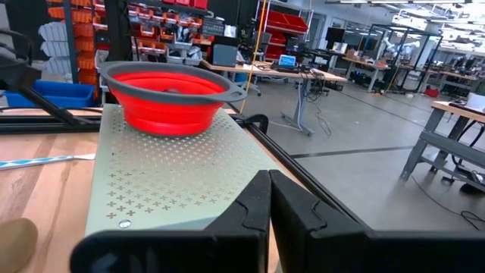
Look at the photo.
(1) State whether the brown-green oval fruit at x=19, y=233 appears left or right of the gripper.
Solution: Left.
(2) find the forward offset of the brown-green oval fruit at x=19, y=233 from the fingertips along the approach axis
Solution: 14.6cm ahead.
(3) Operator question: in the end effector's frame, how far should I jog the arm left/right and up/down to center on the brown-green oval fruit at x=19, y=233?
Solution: Move the gripper 29.7cm left and 16.7cm down.
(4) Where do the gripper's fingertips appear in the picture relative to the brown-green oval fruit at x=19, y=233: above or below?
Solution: The gripper's fingertips appear above the brown-green oval fruit at x=19, y=233 in the picture.
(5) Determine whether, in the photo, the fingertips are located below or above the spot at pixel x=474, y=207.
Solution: The fingertips appear above the spot at pixel x=474, y=207 in the photo.
